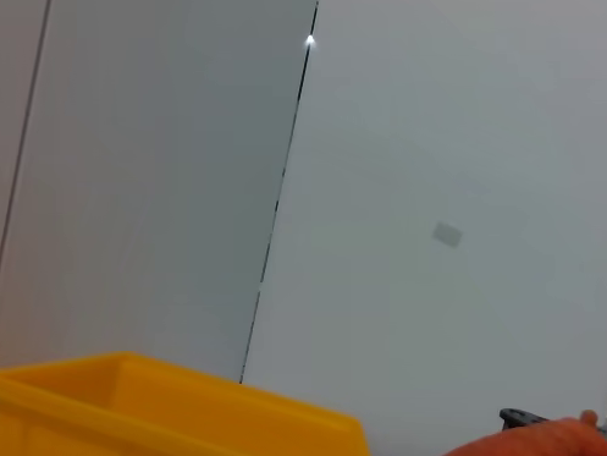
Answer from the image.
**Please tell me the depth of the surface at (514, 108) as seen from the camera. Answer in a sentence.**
Relative to the camera, the surface at (514, 108) sits at a depth of 834 millimetres.

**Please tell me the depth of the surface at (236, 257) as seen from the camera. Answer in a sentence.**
Relative to the camera, the surface at (236, 257) sits at a depth of 800 millimetres.

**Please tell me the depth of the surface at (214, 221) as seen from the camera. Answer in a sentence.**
Relative to the camera, the surface at (214, 221) sits at a depth of 740 millimetres.

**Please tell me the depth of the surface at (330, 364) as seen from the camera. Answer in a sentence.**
Relative to the camera, the surface at (330, 364) sits at a depth of 859 millimetres.

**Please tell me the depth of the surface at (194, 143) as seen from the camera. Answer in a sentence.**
Relative to the camera, the surface at (194, 143) sits at a depth of 683 millimetres.

